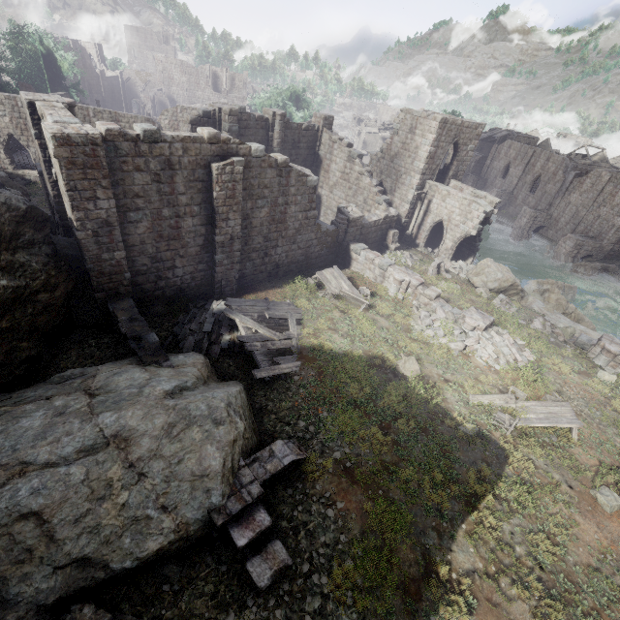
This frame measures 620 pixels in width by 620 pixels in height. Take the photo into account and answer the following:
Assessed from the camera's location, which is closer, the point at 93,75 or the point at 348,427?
the point at 348,427

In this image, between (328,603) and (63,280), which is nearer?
(328,603)

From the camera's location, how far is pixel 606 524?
8977 mm

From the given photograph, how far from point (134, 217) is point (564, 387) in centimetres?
1950

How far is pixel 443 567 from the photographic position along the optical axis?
7.39 metres

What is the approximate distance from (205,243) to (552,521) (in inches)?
626

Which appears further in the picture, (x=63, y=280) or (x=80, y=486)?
(x=63, y=280)

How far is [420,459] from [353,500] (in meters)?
2.72

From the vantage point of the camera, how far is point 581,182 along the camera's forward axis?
40406mm

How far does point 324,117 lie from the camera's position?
2547cm

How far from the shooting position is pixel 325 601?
6.79 m

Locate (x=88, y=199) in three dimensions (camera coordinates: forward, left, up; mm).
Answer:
(10305, 7358, 3687)

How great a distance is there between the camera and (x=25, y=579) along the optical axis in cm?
603

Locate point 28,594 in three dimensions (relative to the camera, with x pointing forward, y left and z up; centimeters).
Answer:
(595, 540, -545)

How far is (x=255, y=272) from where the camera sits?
17.5 metres

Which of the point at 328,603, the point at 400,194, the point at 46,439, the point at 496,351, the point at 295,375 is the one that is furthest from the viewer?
the point at 400,194

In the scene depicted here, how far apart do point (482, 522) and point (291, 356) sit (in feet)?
26.8

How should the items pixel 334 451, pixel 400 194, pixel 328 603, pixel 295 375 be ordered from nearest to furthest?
1. pixel 328 603
2. pixel 334 451
3. pixel 295 375
4. pixel 400 194

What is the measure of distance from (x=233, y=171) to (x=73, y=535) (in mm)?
12479

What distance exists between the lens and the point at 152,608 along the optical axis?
20.8ft

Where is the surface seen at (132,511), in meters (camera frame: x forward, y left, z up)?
(6.86, 3.93, -4.45)

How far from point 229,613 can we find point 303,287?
14.2 metres

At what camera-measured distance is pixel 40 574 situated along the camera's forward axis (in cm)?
611
